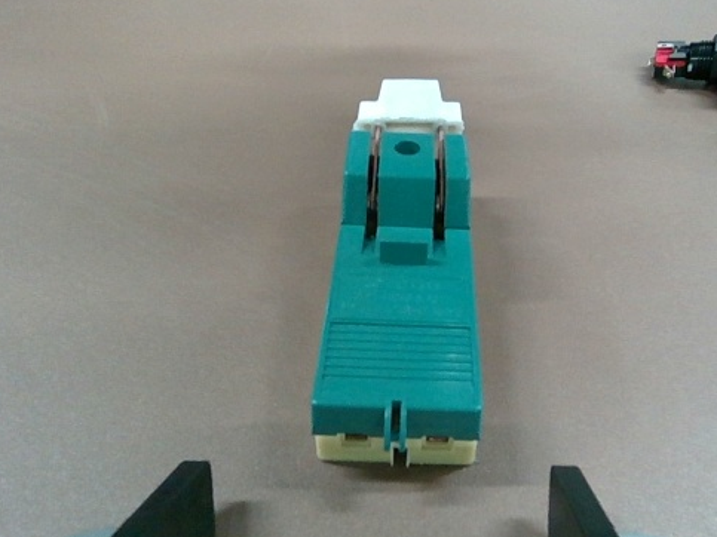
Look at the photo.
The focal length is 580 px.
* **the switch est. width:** 4.3 centimetres
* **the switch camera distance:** 16.1 centimetres
